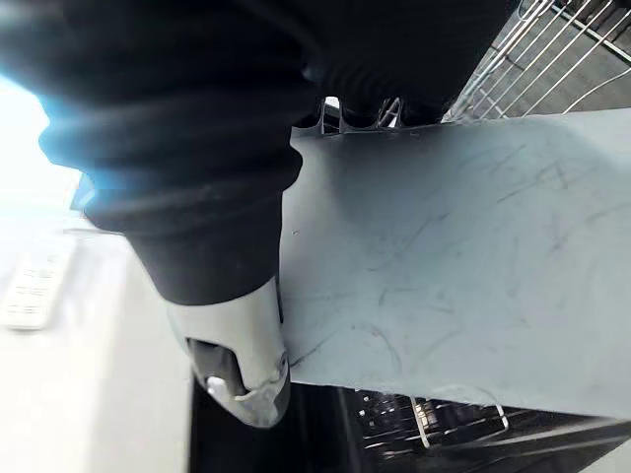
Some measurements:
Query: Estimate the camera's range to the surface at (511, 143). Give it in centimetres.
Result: roughly 8.7 centimetres
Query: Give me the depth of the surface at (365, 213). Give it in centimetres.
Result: roughly 8.9 centimetres
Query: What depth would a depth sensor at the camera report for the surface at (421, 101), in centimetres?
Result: roughly 8.2 centimetres
